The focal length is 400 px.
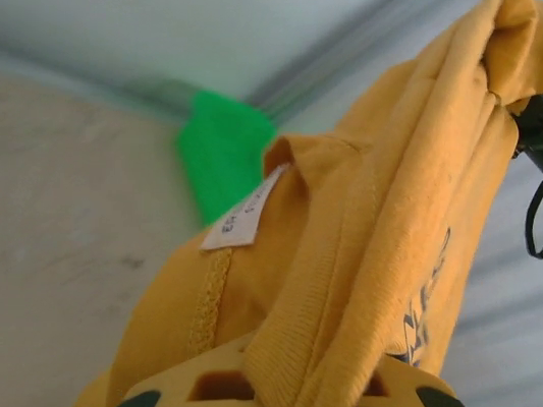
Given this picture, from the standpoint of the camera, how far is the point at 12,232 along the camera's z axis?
0.432 m

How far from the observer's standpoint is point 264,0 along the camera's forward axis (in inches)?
26.86

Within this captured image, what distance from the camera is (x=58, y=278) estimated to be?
0.447 metres

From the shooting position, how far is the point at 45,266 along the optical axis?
17.42 inches

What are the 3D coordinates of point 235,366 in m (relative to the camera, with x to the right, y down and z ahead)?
(-0.006, 0.030, 0.073)

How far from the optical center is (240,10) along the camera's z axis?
68.4 centimetres

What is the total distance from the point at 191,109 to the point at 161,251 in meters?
0.403

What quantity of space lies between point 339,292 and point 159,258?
535 mm

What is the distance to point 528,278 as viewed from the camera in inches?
24.14

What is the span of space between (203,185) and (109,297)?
0.252 metres

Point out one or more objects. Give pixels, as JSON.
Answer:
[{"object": "white label", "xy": [245, 216]}]

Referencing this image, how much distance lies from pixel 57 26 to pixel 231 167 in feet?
1.275

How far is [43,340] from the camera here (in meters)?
0.405

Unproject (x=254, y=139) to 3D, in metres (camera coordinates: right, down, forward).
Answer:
(-0.037, -0.140, 0.874)

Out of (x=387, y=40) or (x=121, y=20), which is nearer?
(x=121, y=20)

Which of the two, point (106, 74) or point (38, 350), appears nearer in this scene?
point (38, 350)

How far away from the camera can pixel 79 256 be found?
480 mm

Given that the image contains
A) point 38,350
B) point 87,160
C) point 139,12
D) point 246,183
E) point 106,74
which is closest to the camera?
point 38,350
